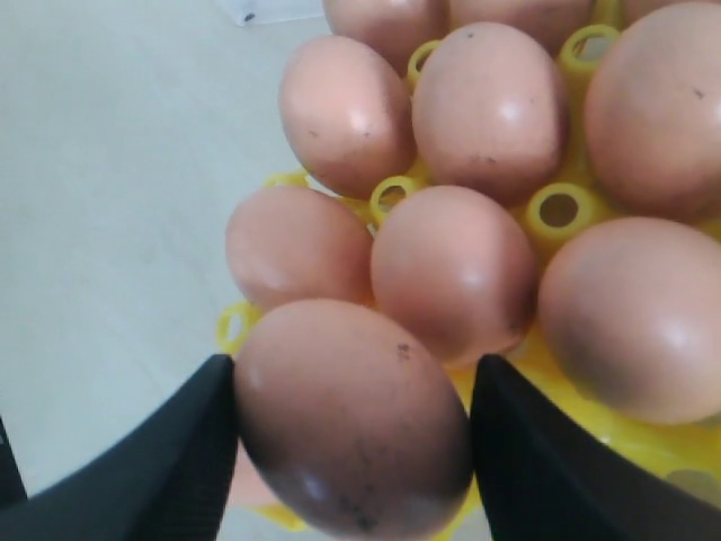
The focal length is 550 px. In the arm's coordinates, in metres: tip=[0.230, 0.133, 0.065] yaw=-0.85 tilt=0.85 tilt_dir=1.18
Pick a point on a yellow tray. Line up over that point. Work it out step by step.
Yellow tray: at (642, 451)
Going straight down, the gripper lands at: (357, 410)
Gap right in the picture ≈ 0.054 m
Gap up in the picture ≈ -0.006 m
Picture right, in the arm's axes = (cos(yaw), sin(yaw)) = (cos(-0.85), sin(-0.85)) = (0.660, -0.751)
Picture up, in the arm's axes = (-sin(yaw), cos(yaw)) = (0.751, 0.660)
Move = gap right × picture right + gap up × picture up = 0.054 × (0.660, -0.751) + (-0.006) × (0.751, 0.660) = (0.031, -0.045) m
Goal = tip + move = (0.230, 0.133) + (0.031, -0.045) = (0.261, 0.088) m
Distance to move = √(0.031² + (-0.045)²) = 0.055 m
Lined up before the move (within 0.02 m)? 0.055 ≥ 0.02, so no
